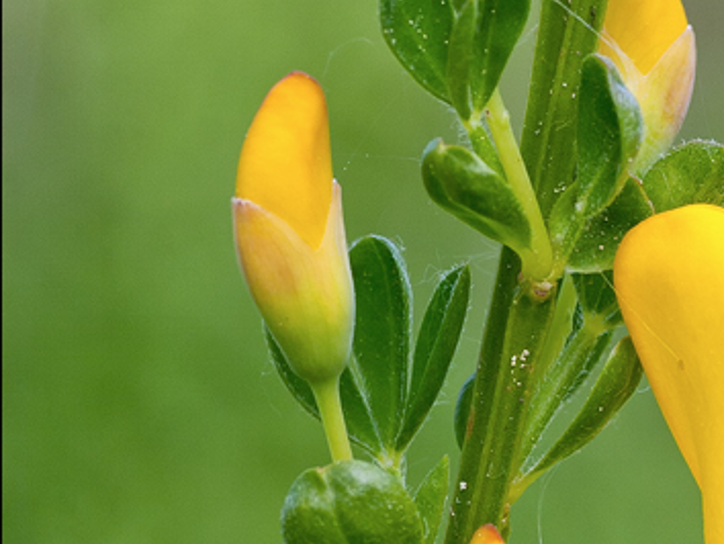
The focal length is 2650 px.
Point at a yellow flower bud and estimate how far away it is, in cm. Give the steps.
Location: (295, 230)
Edge pixels: (279, 82), (315, 385)
Size in pixels = sqrt((315 - 279)^2 + (385 - 82)^2) = 305 px
Real size: about 1.2 cm
Distance = focal length * real size / size in pixels = 2650 * 1.2 / 305 = 10.4 cm
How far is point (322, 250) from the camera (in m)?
0.101
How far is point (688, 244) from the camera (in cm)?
10.0
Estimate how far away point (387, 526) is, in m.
0.098
